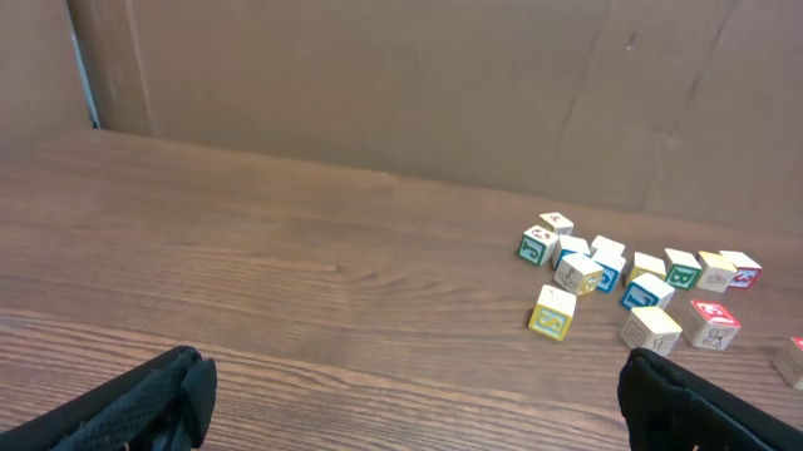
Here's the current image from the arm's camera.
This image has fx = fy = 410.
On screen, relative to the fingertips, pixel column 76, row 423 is lower.
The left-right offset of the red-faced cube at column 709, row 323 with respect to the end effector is 10.5 inches to the right.
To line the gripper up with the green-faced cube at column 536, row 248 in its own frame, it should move 5.6 inches to the right and 5.6 inches down.
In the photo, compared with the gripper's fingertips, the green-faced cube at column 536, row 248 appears higher.
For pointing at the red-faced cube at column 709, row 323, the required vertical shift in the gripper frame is down.
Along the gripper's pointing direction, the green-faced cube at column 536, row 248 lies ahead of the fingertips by 12.3 inches.
